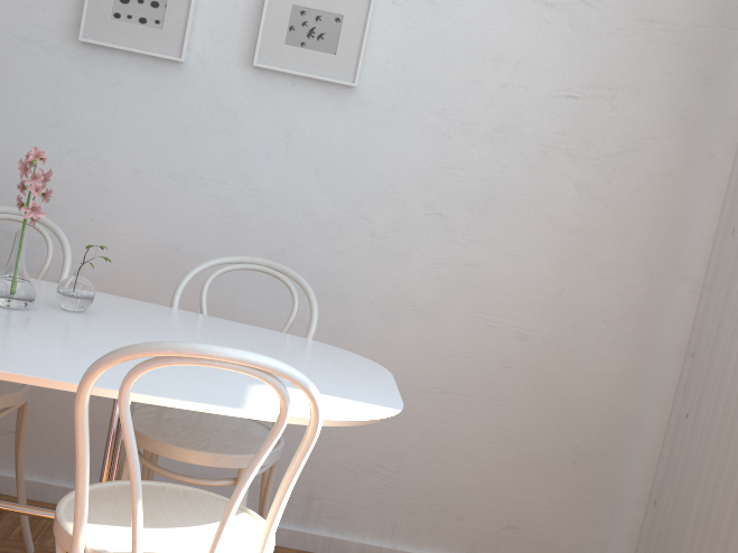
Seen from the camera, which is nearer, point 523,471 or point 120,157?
point 120,157

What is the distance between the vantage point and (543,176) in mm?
3036

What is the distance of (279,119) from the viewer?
2969 mm

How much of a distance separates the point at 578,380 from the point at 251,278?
1.06 metres

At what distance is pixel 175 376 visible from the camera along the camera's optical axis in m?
1.82

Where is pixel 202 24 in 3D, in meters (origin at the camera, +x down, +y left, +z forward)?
(-0.75, 0.49, 2.92)

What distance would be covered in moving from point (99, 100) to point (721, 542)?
6.90ft

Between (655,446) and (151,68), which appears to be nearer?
(151,68)

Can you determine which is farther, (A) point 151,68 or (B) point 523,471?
(B) point 523,471

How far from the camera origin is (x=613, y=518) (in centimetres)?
318

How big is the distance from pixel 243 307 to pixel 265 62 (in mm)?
739

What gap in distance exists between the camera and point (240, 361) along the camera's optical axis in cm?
146

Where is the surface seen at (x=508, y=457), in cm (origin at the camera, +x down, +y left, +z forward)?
(57, -44, 314)

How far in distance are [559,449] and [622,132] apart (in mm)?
997

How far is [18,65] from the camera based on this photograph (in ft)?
9.53

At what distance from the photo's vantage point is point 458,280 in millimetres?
3060

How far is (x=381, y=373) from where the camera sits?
2243mm

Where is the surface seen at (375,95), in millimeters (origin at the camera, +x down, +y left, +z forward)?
(-540, -19, 2976)

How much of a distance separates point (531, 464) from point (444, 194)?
895mm

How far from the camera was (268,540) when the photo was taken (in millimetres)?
1683

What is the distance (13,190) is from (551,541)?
1996 millimetres
